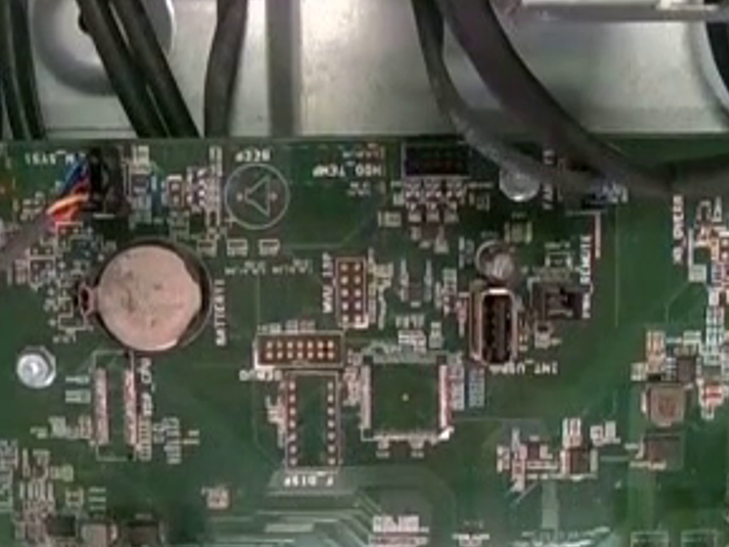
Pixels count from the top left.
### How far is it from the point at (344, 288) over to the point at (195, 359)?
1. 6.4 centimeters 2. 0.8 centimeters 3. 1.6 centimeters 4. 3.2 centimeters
4

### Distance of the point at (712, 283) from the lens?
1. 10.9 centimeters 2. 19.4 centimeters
2

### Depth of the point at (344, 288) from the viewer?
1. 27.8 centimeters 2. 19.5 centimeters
2

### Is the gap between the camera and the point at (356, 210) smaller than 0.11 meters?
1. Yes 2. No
2

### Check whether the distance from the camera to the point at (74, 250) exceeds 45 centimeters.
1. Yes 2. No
2

